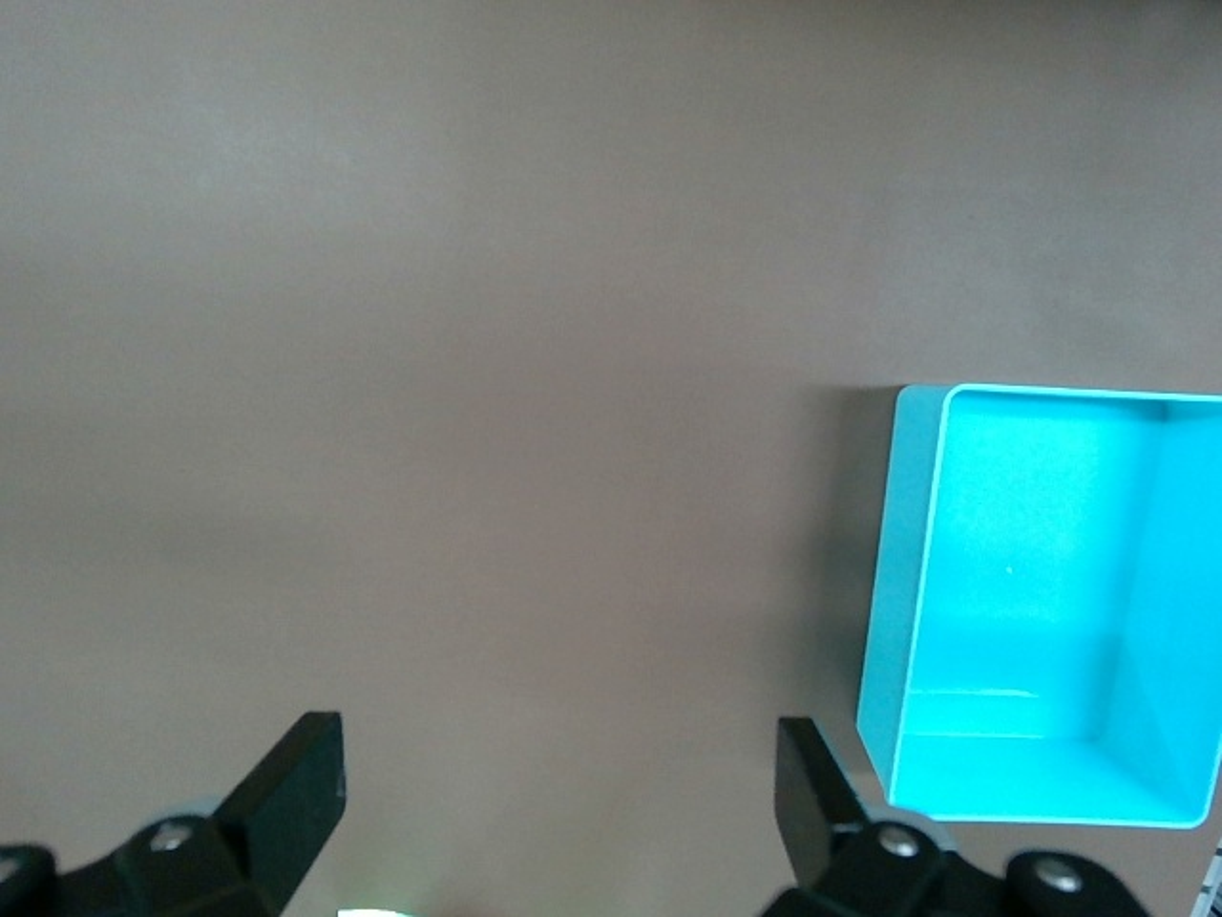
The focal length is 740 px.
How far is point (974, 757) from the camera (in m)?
0.605
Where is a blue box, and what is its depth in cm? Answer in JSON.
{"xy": [1041, 686], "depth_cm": 63.1}
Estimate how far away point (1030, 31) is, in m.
0.525
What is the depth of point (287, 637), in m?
0.604
